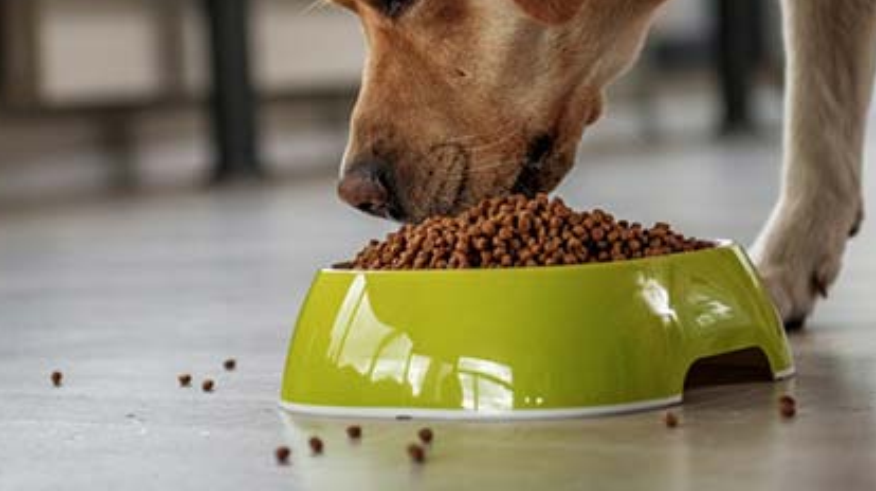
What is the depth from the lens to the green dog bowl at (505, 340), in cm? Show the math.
Edge pixels: (285, 360), (783, 327)
True size across the line of sight ≈ 23.4 cm
Apparent size = √((783 − 285)² + (360 − 327)²) = 499 px
Focal length ≈ 3040 px
Depth = focal length × true size ÷ apparent size = 3040 × 23.4 ÷ 499 = 142.6 cm
